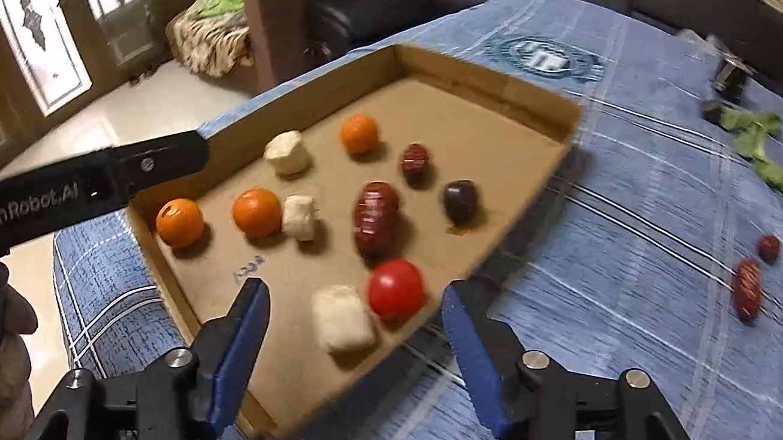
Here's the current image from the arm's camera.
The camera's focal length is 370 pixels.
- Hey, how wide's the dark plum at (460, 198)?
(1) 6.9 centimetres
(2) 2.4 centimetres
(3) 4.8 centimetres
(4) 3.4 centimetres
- 2
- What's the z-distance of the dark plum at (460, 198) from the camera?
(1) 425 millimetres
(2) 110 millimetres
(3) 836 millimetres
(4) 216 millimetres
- 4
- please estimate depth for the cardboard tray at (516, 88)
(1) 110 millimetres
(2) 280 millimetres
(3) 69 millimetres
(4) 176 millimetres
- 2
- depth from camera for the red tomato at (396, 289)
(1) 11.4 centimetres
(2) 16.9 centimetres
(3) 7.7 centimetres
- 2
